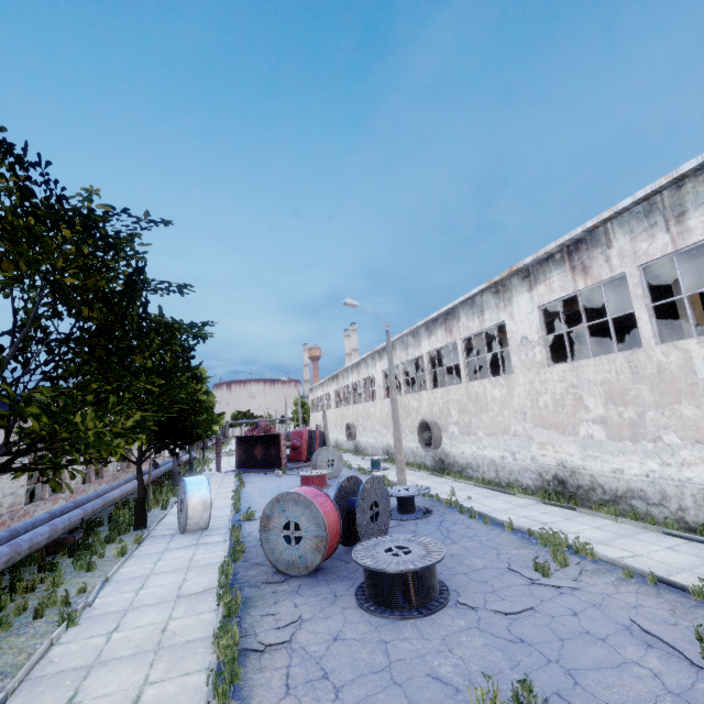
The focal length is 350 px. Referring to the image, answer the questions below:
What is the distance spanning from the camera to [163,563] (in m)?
10.6

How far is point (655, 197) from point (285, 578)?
603 inches

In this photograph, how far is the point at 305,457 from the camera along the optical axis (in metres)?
31.7

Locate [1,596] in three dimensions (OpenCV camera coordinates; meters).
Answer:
(-8.34, 5.82, 8.38)

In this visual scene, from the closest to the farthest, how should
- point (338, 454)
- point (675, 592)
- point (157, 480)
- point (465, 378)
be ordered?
1. point (675, 592)
2. point (465, 378)
3. point (338, 454)
4. point (157, 480)

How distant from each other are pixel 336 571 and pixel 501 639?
4.43 meters

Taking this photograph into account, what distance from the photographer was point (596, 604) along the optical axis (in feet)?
22.4

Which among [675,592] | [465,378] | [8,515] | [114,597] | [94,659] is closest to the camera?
[94,659]

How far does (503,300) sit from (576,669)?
1445cm

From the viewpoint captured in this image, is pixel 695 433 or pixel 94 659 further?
pixel 695 433

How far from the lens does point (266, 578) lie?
912 cm

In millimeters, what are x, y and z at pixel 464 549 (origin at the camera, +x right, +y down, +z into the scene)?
(3213, 5627, 10031)

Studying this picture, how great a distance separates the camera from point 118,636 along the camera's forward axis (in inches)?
274

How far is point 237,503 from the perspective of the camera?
56.6 feet

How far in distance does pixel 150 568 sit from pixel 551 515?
521 inches

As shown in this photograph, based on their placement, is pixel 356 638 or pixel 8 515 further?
pixel 8 515

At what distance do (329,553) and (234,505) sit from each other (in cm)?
931

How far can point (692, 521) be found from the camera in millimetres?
10008

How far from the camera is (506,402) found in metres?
17.0

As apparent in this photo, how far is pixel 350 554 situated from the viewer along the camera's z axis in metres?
10.2

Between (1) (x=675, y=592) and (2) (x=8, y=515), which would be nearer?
(1) (x=675, y=592)

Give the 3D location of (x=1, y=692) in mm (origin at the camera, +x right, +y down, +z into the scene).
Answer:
(-5599, 5440, 5625)

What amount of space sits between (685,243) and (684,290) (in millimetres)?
1341
